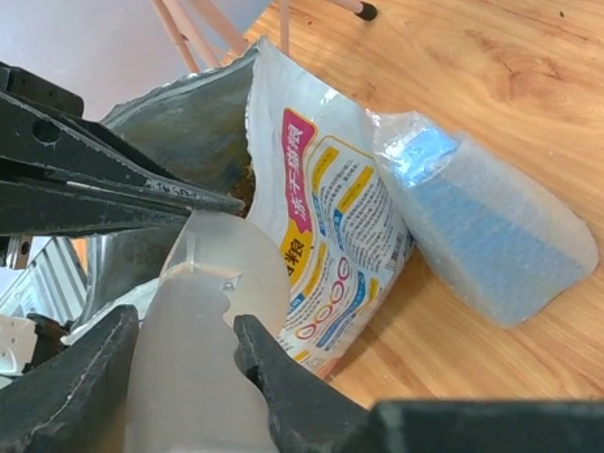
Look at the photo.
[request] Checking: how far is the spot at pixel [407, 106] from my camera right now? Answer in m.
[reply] approximately 0.662 metres
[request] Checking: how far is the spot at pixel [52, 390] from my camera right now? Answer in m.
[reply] approximately 0.085 metres
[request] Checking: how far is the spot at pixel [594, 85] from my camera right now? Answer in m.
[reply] approximately 0.564 metres
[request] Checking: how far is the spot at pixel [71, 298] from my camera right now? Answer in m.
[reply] approximately 0.830 metres
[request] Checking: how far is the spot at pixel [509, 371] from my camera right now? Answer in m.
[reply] approximately 0.488 metres
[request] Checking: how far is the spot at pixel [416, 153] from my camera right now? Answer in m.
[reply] approximately 0.369 metres
